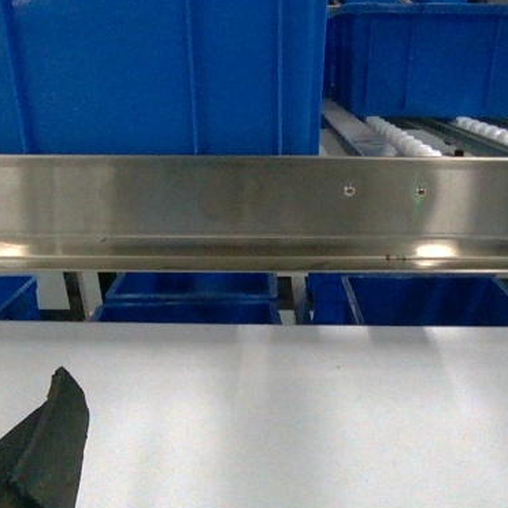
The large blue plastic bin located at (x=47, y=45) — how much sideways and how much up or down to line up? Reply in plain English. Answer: Approximately 17.3 centimetres to the left and 0.8 centimetres up.
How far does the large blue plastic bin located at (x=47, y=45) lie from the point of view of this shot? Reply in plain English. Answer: Depth: 41.1 centimetres.
